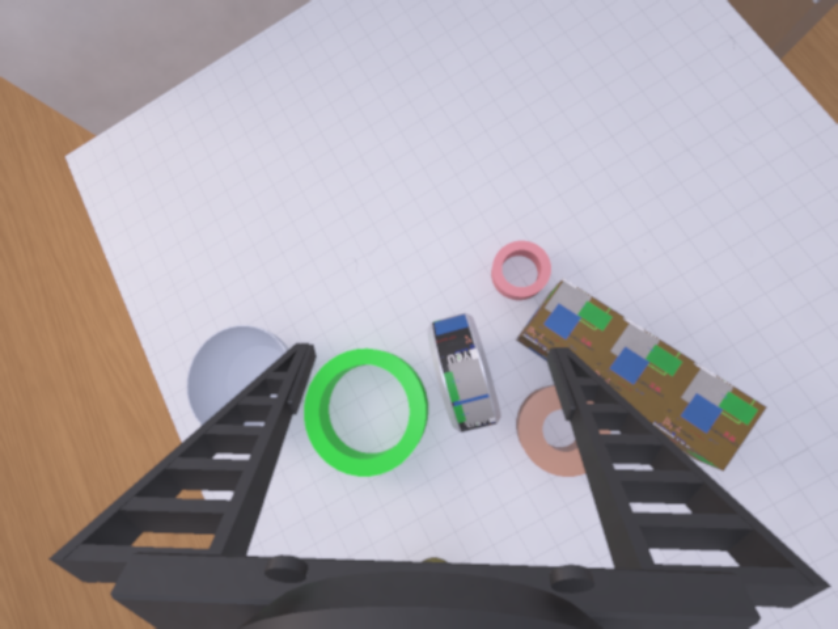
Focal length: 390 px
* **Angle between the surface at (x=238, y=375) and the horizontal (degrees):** 0
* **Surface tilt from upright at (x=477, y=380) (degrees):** 80
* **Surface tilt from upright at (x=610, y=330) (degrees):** 90
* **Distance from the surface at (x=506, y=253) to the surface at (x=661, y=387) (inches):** 5.9
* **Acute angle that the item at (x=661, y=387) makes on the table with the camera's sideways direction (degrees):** 36
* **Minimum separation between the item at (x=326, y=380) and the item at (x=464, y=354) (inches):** 0.7
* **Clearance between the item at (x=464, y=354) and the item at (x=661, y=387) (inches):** 1.2
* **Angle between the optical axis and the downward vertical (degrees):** 11
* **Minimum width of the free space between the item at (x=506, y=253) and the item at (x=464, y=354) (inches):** 1.5
